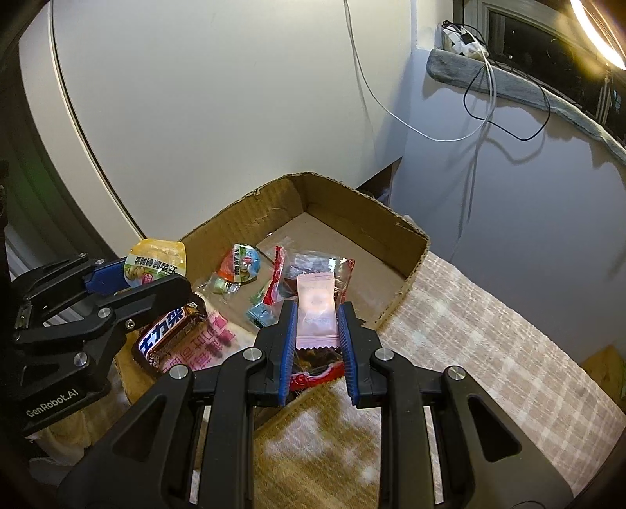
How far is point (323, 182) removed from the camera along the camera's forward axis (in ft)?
0.82

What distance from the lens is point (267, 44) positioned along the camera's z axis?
0.699 feet

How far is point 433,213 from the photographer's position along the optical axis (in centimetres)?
65.7

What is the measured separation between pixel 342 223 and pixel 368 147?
0.30 meters

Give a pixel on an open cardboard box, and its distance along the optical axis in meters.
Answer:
[352,204], 0.237 meters

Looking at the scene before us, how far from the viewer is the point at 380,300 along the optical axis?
21.4cm

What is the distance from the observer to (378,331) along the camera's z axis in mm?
199

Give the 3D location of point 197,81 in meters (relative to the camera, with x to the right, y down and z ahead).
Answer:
(-0.126, -0.179, 0.191)

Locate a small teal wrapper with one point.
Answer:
(260, 315)

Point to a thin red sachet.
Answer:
(276, 280)

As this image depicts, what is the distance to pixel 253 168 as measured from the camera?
0.32 meters

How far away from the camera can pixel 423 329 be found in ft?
0.64

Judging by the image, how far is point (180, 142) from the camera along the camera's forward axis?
221 millimetres

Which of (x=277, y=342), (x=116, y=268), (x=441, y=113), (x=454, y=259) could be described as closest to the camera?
(x=277, y=342)

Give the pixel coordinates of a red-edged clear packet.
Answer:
(313, 374)

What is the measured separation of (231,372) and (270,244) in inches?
8.12

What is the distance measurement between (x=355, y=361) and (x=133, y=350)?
0.591 ft

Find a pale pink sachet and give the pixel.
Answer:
(316, 313)

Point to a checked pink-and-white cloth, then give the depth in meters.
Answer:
[489,325], 0.184 meters

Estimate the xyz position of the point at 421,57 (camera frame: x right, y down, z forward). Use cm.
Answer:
(24.6, -43.9, 38.4)

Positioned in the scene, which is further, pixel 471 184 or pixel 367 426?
pixel 471 184

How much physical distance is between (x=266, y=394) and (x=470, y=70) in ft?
1.98

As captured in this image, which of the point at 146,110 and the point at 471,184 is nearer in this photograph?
the point at 146,110
